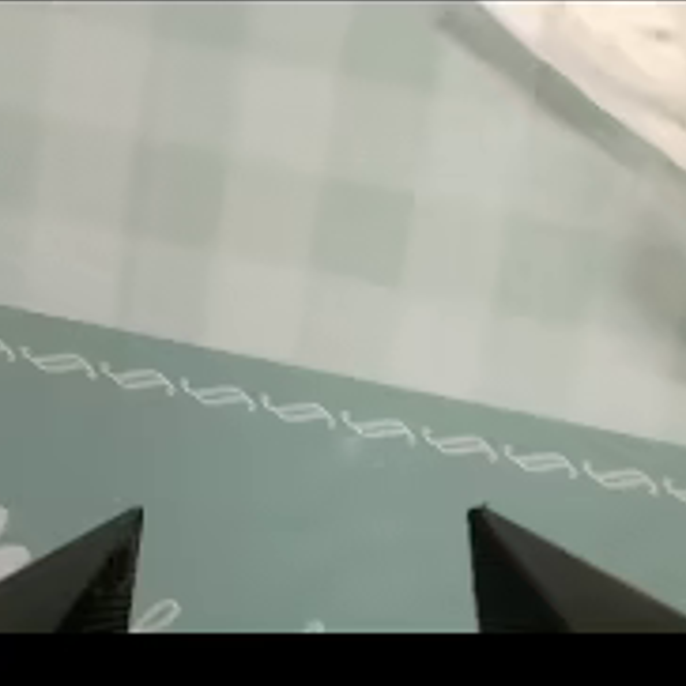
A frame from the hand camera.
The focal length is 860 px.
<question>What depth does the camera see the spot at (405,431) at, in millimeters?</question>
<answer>About 376 millimeters from the camera.</answer>
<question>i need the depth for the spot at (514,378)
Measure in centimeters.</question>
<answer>The depth is 37.5 centimeters.</answer>
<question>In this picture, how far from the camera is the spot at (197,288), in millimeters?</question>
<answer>Its depth is about 370 millimeters.</answer>
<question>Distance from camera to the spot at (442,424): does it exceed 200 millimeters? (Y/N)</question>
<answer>Y</answer>
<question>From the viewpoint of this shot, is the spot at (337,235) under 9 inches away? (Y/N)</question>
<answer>N</answer>
